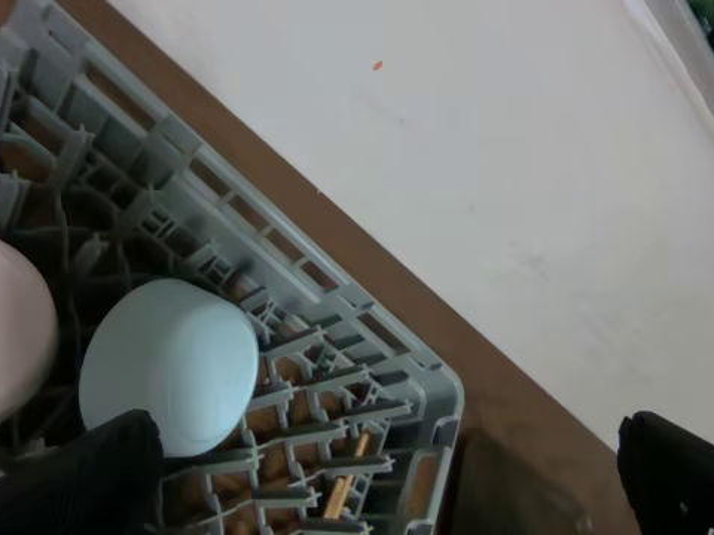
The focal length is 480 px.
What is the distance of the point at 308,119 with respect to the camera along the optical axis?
508 millimetres

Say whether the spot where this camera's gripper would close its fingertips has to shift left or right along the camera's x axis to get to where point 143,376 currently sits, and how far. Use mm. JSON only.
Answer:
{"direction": "left", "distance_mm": 130}

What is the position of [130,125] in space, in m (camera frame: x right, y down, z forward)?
(-0.173, -0.109, 0.379)

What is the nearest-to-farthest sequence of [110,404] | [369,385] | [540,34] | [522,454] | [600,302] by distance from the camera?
1. [110,404]
2. [540,34]
3. [369,385]
4. [600,302]
5. [522,454]

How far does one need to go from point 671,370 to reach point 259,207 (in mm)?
584

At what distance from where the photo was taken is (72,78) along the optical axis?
0.36 metres

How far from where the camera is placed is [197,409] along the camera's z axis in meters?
0.31

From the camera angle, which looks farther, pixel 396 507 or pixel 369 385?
pixel 369 385

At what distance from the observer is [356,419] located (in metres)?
0.47

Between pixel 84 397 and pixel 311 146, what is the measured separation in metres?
0.34

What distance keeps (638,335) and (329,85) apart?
483mm

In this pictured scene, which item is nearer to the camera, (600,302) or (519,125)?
(519,125)

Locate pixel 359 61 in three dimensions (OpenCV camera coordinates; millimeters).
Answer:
(3, -190, 445)

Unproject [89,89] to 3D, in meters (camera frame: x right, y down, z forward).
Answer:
(-0.198, -0.132, 0.369)

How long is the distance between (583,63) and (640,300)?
1.000ft

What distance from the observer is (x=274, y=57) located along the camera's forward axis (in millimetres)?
467

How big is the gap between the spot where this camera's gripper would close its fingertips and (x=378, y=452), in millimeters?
411

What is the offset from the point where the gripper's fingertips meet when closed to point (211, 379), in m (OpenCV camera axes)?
(-0.098, 0.039, 0.222)

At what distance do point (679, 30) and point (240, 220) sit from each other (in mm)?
390

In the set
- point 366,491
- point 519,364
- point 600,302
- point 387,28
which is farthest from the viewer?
point 519,364

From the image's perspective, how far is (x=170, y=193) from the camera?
0.40 meters

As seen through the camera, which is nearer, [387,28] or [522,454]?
[387,28]

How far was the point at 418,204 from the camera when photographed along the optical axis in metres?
0.55

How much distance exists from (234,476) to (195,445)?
99 mm

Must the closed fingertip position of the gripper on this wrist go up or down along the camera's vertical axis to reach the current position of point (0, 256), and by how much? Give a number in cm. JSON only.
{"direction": "up", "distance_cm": 4.0}

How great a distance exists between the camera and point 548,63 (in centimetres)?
39.6

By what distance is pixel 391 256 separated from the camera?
0.62 m
